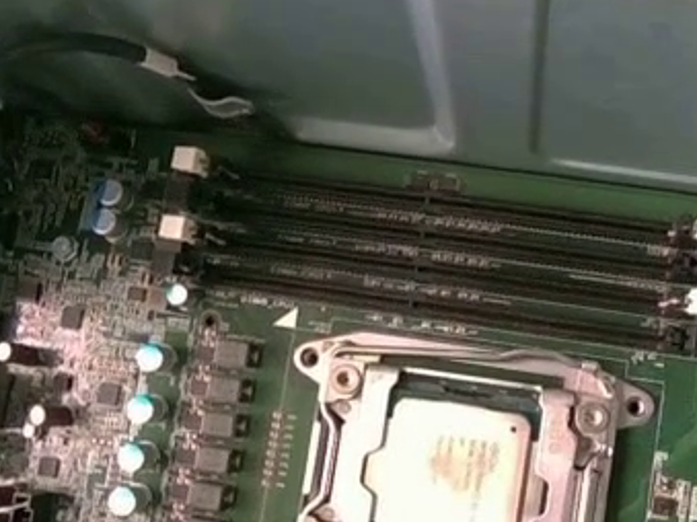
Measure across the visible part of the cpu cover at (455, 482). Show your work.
Physical size: about 8.3 cm
Edges: (308, 463), (606, 503)
Size in the image = sqrt((606 - 308)^2 + (503 - 463)^2) = 301 px
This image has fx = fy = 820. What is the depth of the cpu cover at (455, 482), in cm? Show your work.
Distance from the camera = focal length * physical size / size in the image = 820 * 8.3 / 301 = 22.6 cm
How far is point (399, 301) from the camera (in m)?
0.235
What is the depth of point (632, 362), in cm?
23.0
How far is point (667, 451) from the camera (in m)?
0.226
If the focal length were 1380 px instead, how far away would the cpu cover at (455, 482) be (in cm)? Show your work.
Distance from the camera = focal length * physical size / size in the image = 1380 * 8.3 / 301 = 38.1 cm
